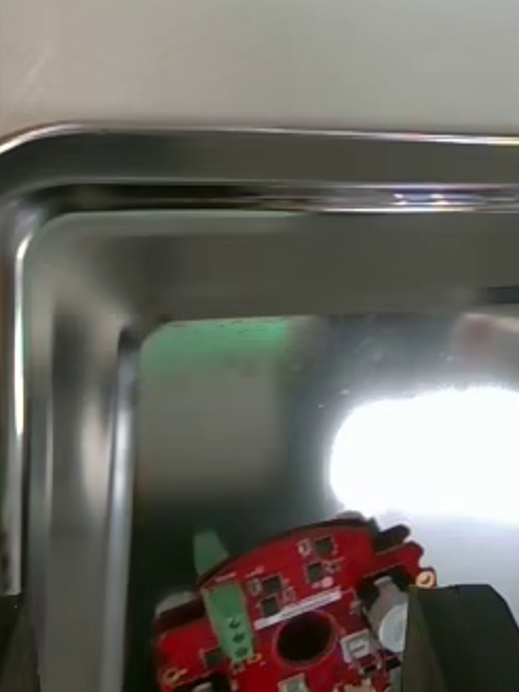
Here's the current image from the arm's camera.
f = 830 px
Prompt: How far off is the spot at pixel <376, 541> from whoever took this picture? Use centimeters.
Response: 27.1

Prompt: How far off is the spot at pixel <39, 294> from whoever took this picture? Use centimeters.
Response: 19.8

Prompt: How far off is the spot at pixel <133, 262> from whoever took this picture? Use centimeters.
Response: 20.2

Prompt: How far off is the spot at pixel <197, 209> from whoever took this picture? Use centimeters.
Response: 19.9

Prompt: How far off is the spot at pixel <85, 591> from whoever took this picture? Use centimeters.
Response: 24.8

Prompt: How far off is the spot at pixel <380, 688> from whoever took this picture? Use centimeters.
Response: 28.5

